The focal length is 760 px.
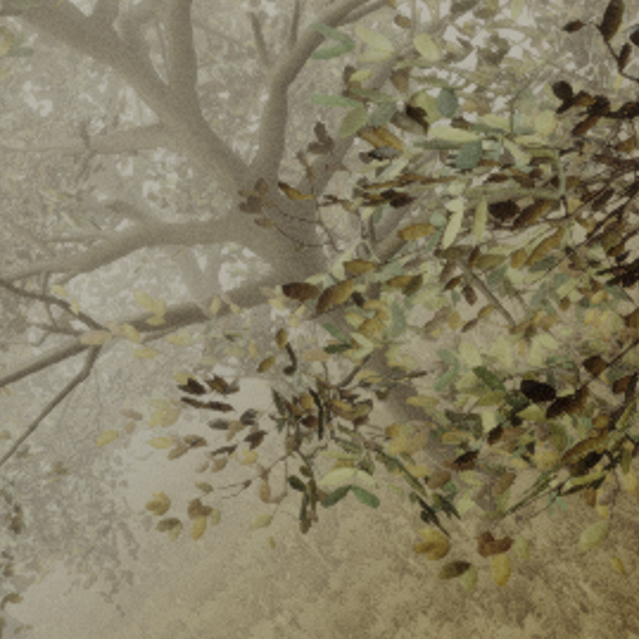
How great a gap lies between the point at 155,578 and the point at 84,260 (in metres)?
9.38

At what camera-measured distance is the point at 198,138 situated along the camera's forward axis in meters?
6.21

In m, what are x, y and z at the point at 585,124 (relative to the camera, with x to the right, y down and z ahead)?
(0.88, -0.65, 2.37)

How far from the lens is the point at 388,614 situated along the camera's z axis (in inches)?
254

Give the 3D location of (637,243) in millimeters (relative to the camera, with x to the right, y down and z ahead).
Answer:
(3949, -947, 8869)

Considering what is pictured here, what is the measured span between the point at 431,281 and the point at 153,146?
277cm

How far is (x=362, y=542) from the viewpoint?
773 cm

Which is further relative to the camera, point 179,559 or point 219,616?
point 179,559

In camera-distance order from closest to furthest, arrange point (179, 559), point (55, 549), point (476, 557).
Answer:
point (476, 557) < point (55, 549) < point (179, 559)

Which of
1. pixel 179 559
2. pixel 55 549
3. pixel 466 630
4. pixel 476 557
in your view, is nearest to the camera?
pixel 466 630

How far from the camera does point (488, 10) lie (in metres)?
4.19

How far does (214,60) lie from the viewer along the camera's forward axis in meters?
8.53

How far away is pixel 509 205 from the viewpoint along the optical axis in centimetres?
267

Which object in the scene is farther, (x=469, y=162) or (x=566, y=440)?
(x=566, y=440)

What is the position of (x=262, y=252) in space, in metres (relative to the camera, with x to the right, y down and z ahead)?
(-0.43, -0.57, 6.42)

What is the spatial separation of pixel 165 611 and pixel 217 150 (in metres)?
8.42

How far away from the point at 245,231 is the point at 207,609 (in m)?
5.45

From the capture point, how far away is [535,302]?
3.70m

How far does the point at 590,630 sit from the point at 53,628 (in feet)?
46.8

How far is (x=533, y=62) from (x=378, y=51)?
2.35 metres

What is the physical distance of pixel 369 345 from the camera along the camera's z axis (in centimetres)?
303

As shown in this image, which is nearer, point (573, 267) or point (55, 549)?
point (573, 267)

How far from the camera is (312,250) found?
21.4 ft
